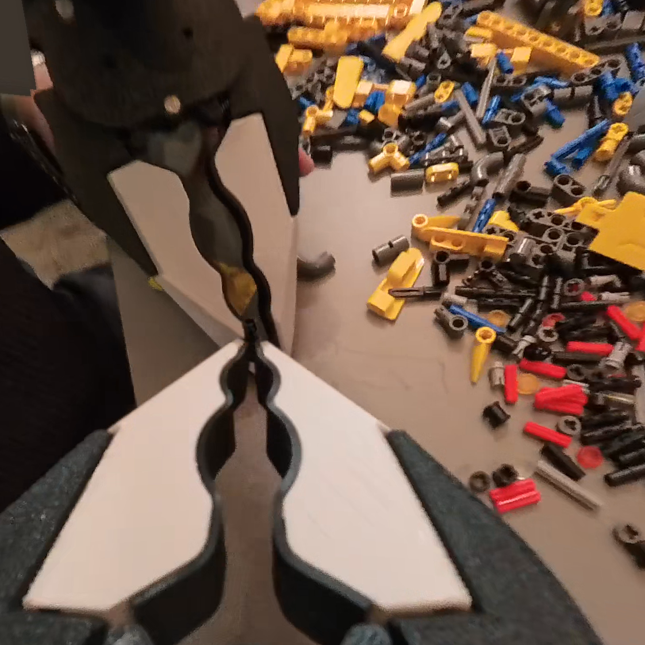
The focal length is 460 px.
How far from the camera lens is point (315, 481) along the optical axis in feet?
0.267

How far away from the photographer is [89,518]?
68mm

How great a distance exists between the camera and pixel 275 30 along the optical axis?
0.331m

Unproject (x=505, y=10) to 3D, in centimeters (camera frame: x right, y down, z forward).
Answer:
(9.9, -17.2, 31.2)

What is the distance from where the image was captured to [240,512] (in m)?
0.188

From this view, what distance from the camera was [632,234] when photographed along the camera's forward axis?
0.212 meters

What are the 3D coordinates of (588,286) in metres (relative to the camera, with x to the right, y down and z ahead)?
(0.110, -0.012, 0.219)

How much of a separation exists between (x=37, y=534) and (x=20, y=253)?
4.981ft

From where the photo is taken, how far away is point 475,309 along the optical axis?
0.730 feet

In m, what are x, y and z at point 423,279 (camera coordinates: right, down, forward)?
(0.045, -0.017, 0.234)

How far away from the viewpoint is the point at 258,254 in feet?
0.646

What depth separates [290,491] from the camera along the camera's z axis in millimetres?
79

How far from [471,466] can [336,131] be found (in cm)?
19.0

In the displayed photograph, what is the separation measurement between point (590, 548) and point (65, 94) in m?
0.246

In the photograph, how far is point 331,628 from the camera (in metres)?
0.066
